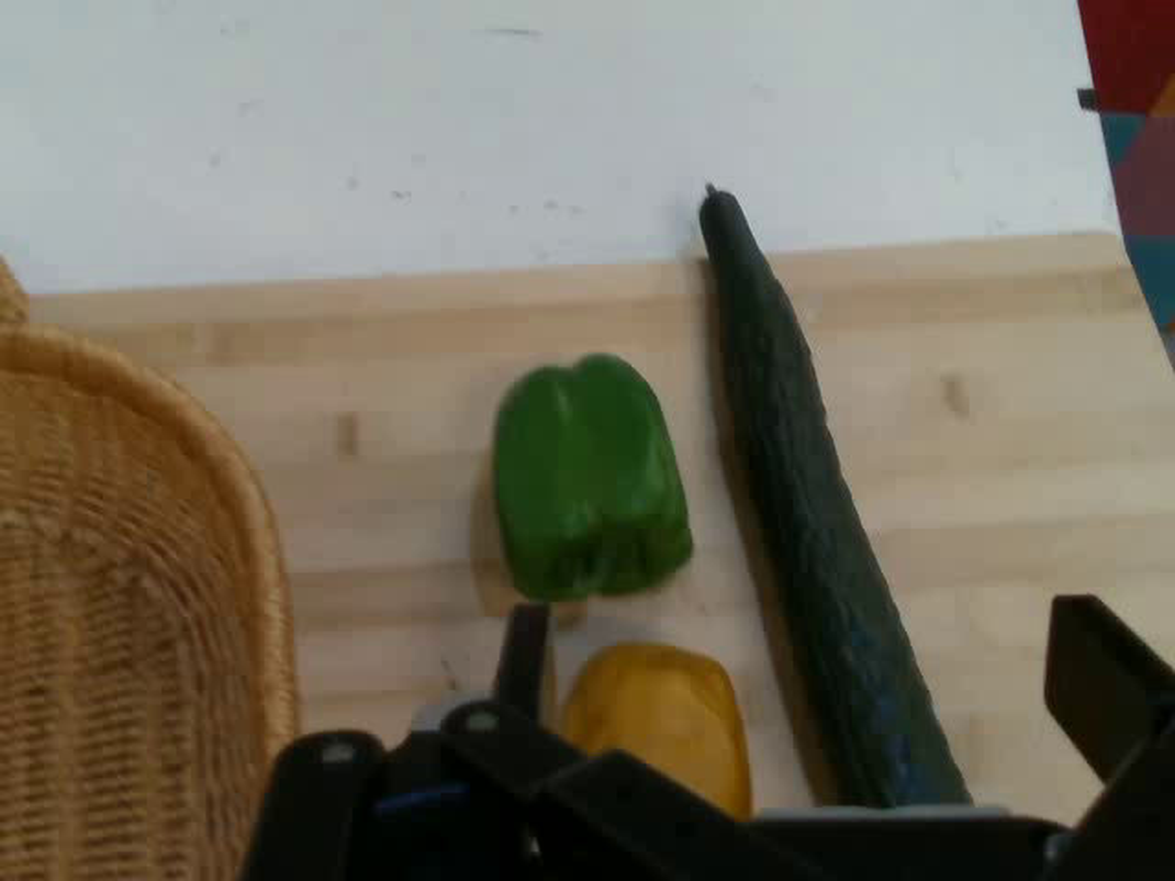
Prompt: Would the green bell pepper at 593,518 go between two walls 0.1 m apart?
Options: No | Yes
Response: Yes

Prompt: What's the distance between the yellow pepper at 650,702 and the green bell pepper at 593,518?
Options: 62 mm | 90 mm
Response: 62 mm

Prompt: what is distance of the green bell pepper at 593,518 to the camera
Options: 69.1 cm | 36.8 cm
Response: 36.8 cm

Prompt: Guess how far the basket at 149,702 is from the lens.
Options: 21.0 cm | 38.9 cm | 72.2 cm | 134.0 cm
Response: 38.9 cm

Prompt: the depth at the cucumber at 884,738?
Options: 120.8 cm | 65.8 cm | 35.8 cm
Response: 35.8 cm

